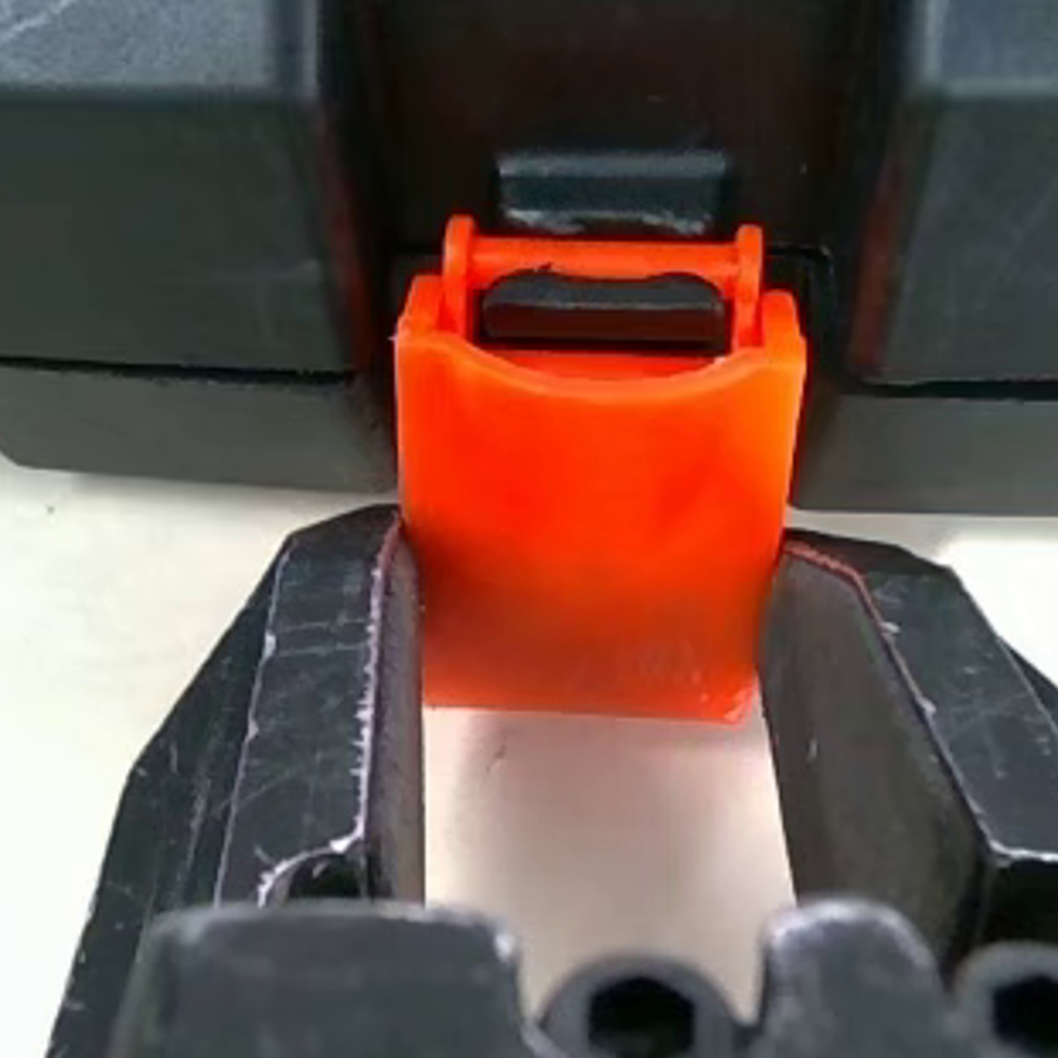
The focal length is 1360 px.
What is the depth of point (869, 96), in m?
0.080
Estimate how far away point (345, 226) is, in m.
0.087
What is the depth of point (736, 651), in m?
0.101
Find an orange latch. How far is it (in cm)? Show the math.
Position in the image: (593, 508)
Opposite edges: (398, 460), (795, 479)
Size in pixels = sqrt((795 - 398)^2 + (479 - 460)^2) = 397 px
Physical size: about 2.7 cm
Depth = focal length * physical size / size in pixels = 1360 * 2.7 / 397 = 9.2 cm
